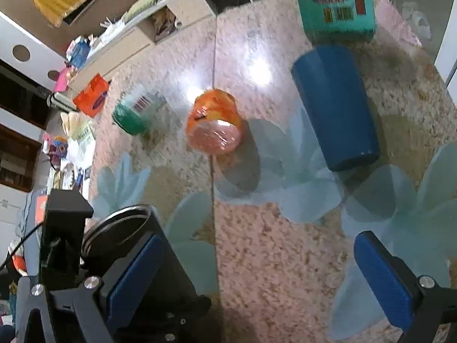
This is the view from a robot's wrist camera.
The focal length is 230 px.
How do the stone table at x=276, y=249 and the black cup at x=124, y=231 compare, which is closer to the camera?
black cup
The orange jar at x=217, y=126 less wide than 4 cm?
No
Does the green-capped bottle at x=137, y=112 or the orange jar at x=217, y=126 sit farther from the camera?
green-capped bottle
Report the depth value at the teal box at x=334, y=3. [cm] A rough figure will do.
20
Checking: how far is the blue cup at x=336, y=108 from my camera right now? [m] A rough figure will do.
0.19
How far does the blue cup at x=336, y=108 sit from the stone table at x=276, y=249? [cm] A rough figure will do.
15
